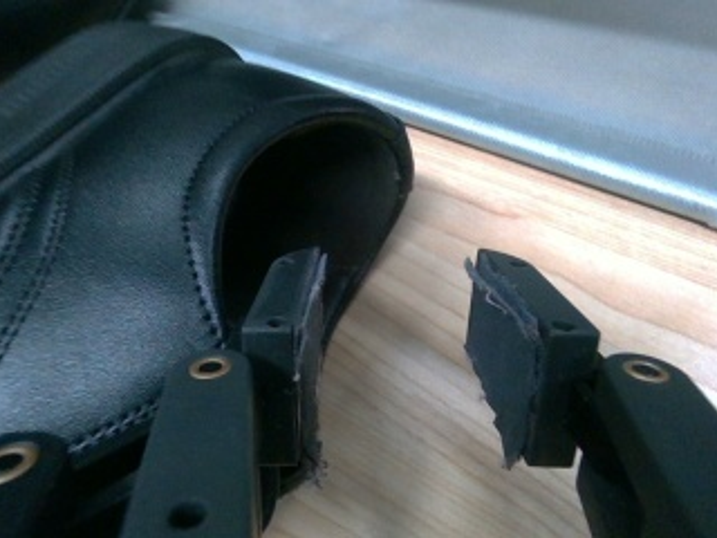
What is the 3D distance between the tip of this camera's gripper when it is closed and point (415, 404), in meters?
0.050

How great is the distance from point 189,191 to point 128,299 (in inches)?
1.16

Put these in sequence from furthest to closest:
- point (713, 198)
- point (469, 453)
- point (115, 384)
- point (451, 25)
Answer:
point (451, 25), point (713, 198), point (469, 453), point (115, 384)

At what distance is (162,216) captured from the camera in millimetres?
122

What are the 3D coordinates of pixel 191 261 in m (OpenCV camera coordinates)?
(-0.035, -0.002, 0.101)

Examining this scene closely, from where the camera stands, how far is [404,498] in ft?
0.441

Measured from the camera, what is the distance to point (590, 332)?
0.073m

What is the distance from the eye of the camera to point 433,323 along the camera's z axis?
0.524ft

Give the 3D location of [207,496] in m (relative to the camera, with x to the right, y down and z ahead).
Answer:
(-0.015, 0.023, 0.048)

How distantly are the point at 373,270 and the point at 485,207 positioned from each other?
0.156 ft

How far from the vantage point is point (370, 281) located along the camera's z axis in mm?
172

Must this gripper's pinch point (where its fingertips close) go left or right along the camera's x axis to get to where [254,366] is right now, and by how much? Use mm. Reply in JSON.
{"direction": "left", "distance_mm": 22}

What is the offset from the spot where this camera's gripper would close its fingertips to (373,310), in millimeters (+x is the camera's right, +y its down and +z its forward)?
(-2, 8, 53)

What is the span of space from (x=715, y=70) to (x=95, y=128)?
0.737ft

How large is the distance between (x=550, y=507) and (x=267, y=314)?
9.9cm

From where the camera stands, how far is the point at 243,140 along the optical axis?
0.334 ft

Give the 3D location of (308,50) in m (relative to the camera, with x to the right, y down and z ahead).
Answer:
(-0.025, -0.110, 0.244)

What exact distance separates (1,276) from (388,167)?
109 millimetres

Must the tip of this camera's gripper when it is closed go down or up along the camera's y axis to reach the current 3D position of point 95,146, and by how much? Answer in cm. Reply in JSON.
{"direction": "up", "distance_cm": 4.1}

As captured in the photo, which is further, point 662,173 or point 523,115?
point 523,115

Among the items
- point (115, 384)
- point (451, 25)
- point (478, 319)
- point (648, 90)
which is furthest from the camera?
point (451, 25)

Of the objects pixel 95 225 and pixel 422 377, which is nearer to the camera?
pixel 95 225

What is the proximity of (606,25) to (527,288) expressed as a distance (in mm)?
186

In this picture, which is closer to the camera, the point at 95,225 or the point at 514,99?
the point at 95,225

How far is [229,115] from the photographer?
5.19 inches

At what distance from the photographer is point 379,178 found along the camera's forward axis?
0.521 feet

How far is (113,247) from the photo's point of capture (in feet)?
0.396
